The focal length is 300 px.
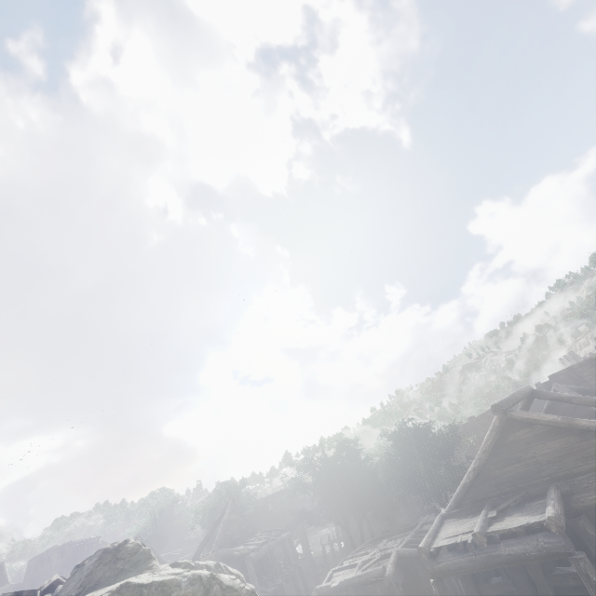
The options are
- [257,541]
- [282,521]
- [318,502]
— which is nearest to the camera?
[257,541]

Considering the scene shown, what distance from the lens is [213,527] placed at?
2531 cm

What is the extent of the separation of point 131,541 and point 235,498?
39.5 m

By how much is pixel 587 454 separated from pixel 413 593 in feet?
42.7

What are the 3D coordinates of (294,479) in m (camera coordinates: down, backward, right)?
(20.65, -33.97, -0.37)

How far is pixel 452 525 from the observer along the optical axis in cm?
1132

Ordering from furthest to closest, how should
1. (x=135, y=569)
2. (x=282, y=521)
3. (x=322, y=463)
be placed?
(x=282, y=521) → (x=322, y=463) → (x=135, y=569)

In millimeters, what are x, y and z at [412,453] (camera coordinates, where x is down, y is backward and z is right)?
(15772, -30312, 11604)

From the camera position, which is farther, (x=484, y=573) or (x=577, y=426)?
(x=484, y=573)

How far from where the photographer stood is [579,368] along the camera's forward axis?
26594 millimetres

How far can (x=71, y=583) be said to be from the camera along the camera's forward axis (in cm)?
478

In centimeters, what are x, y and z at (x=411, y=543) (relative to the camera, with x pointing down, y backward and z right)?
(1557, -1891, 718)

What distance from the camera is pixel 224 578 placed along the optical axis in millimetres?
4367

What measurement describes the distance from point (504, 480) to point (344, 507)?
2389 centimetres

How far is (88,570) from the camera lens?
473cm

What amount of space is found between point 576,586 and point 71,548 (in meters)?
69.6

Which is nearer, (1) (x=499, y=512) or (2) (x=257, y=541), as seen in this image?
(1) (x=499, y=512)

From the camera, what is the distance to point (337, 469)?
34281 mm

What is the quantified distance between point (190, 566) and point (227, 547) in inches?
731

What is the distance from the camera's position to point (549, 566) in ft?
31.8

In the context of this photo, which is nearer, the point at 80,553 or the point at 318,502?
the point at 318,502

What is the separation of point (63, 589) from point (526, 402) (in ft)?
58.3

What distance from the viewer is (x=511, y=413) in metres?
11.1
